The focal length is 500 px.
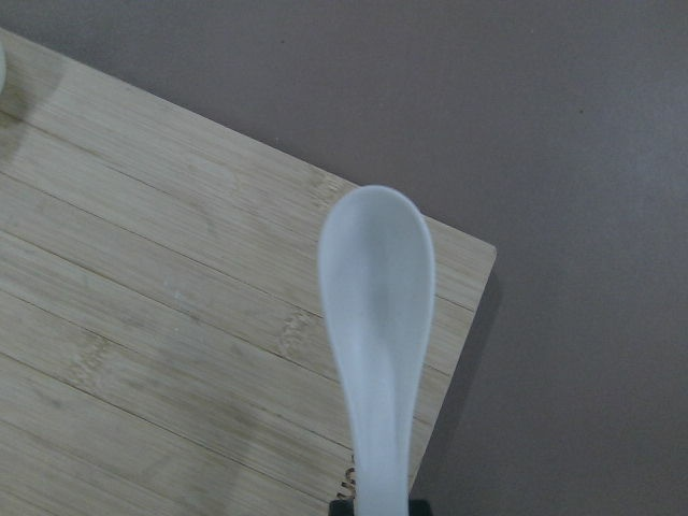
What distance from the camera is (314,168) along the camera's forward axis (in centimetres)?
23.6

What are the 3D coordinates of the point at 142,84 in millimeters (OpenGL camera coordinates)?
(-101, 89, -251)

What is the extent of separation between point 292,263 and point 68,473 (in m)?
0.123

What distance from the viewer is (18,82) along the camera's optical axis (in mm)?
231

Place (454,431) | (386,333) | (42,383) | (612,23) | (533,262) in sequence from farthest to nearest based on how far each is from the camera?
(612,23), (533,262), (454,431), (42,383), (386,333)

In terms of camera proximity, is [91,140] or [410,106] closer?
[91,140]

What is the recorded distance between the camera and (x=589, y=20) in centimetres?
28.6

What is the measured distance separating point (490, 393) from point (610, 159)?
0.464 feet

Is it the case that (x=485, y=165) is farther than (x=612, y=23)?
No

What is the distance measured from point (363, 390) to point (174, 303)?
0.331 ft

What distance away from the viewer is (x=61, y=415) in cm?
20.1

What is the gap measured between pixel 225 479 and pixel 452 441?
3.94 inches

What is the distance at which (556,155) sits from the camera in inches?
10.39

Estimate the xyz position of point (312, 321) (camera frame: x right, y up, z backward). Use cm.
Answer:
(-1.4, -2.7, -21.9)

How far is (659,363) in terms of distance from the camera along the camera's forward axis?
24.4cm

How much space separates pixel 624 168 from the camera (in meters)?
0.266

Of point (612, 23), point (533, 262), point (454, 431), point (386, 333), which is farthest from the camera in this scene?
point (612, 23)

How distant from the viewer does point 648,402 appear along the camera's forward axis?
0.239 meters

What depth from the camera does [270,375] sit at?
0.695 ft

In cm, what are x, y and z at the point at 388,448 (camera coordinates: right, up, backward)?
(1.3, -5.5, -14.8)

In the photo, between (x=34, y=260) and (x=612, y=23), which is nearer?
(x=34, y=260)

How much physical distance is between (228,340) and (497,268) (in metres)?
0.133

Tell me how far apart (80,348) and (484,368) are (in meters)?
0.178
